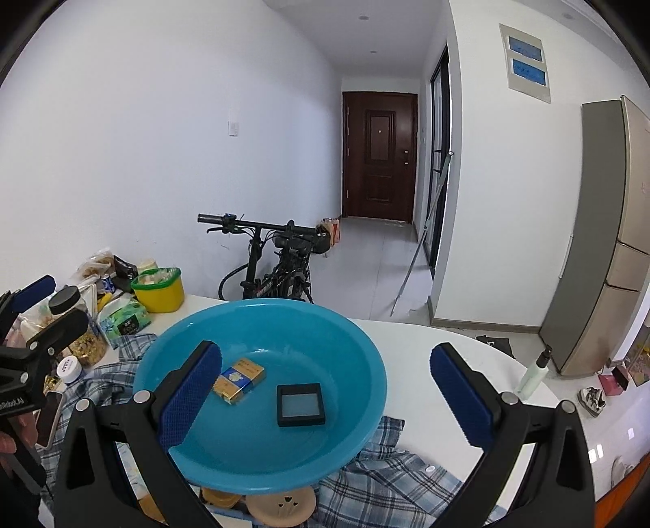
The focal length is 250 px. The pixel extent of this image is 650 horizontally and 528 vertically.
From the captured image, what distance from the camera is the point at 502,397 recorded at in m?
0.06

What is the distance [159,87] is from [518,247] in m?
2.36

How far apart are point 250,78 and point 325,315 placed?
6.651 feet

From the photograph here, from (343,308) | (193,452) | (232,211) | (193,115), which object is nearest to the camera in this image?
(193,452)

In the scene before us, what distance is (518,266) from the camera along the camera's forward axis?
146.2 cm

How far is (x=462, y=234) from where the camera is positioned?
1.49m

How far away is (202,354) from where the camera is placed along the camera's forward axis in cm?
8.9

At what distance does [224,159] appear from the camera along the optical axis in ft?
4.77

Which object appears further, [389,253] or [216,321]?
[389,253]

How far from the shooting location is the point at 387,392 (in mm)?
380

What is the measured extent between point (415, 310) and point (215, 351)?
2.16 metres

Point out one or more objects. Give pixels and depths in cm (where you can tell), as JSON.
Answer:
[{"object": "round beige lid", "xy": [280, 504]}, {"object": "phone", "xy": [49, 414]}, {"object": "black square box", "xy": [300, 404], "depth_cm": 33.8}, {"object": "bicycle", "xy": [280, 268]}, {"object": "yellow-and-blue card pack", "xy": [240, 380], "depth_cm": 37.2}, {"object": "green lid", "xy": [174, 278], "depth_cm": 56.5}]

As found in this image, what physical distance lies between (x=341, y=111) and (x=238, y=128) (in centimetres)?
285.2

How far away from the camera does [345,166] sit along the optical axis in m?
4.05

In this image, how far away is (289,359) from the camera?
1.400ft

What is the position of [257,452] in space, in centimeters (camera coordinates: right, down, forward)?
(-9.3, 25.1, 27.1)

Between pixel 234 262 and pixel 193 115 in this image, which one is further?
pixel 234 262

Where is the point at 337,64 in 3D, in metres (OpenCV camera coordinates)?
(0.185, -2.898, 2.596)
